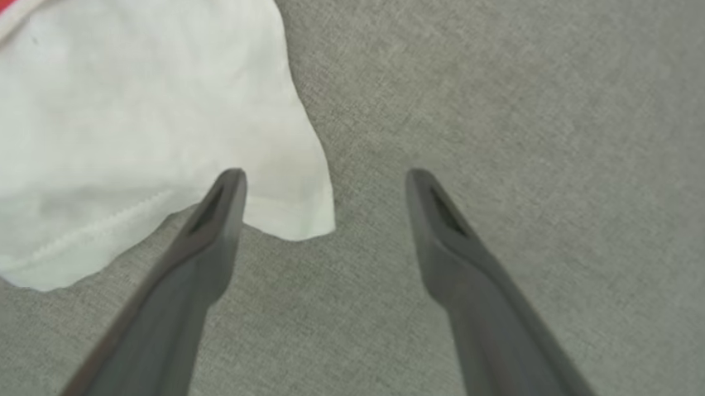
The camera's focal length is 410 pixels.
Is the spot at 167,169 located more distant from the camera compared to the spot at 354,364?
no

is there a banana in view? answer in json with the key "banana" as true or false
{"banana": false}

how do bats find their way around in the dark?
most of them use echolocation, making calls and listening for the echoes.

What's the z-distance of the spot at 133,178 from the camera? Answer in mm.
Depth: 120 millimeters.

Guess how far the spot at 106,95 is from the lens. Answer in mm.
111 millimeters from the camera.

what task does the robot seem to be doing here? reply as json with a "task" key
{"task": "handling a piece of white cloth, maybe to pick it up or fold it"}

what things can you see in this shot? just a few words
white cloth, grey surface, two gripper fingers, a bit of red

